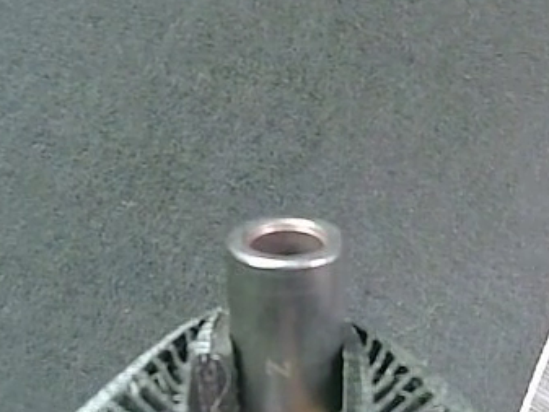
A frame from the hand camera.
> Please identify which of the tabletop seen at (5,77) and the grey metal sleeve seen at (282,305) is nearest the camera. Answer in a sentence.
That would be the grey metal sleeve.
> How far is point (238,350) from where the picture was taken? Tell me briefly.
Approximately 12.0 centimeters.
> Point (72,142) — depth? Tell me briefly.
About 22.5 centimeters from the camera.
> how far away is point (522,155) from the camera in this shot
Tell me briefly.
Looks like 26.2 centimeters.
